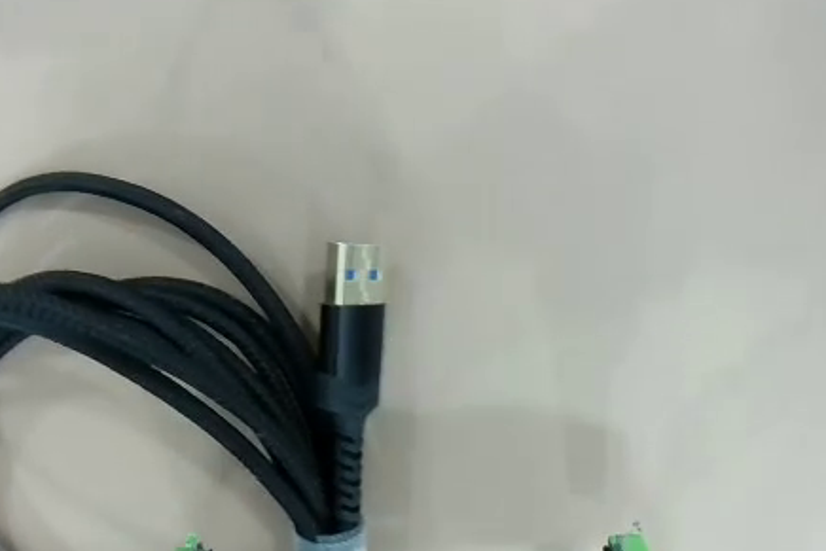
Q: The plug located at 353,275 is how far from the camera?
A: 134 mm
